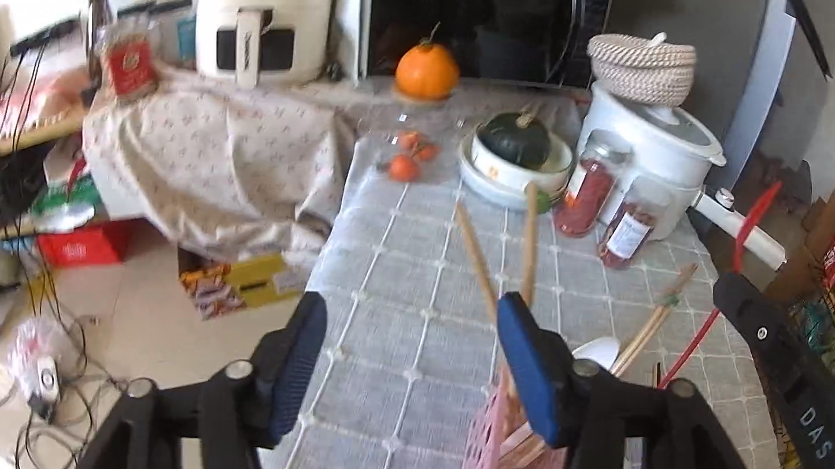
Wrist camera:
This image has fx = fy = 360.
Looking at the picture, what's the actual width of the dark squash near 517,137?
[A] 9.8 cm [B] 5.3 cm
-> [A] 9.8 cm
